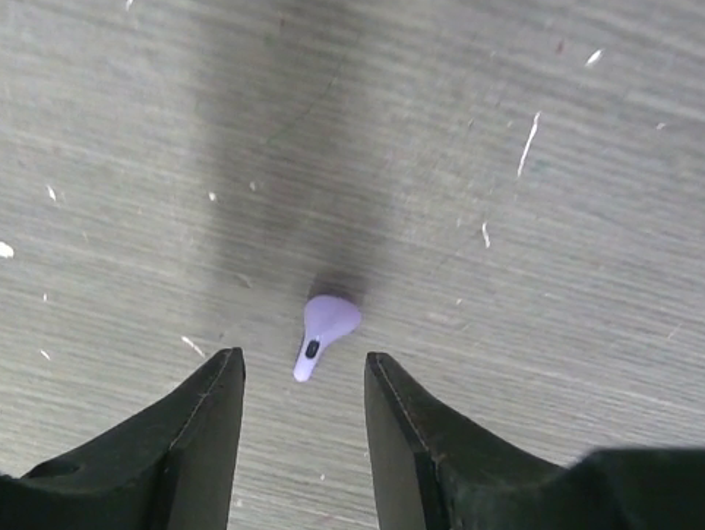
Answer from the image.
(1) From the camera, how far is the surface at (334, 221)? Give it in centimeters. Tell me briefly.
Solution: That's 16.2 centimeters.
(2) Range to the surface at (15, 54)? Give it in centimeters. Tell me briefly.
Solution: Roughly 13.8 centimeters.
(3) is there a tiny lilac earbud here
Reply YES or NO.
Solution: YES
